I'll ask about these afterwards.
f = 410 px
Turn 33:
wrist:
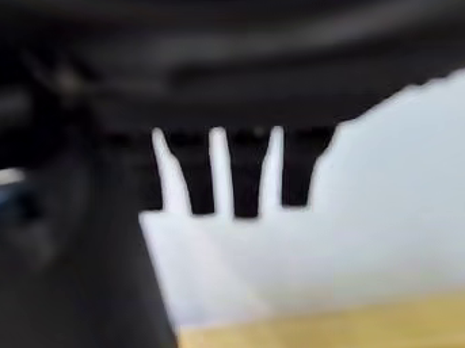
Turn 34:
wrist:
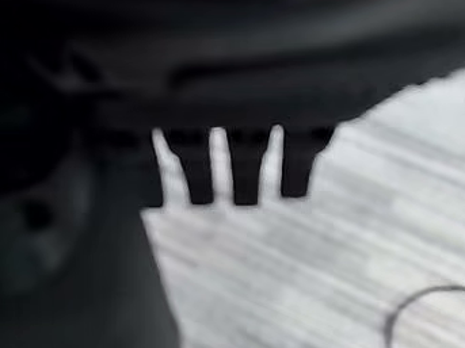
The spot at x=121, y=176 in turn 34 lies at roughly 0.08 meters from the camera.
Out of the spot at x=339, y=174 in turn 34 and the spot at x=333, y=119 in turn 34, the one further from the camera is the spot at x=339, y=174 in turn 34.
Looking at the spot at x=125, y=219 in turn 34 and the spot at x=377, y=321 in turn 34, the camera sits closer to the spot at x=125, y=219 in turn 34.
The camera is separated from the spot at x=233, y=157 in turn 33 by 0.12 meters.
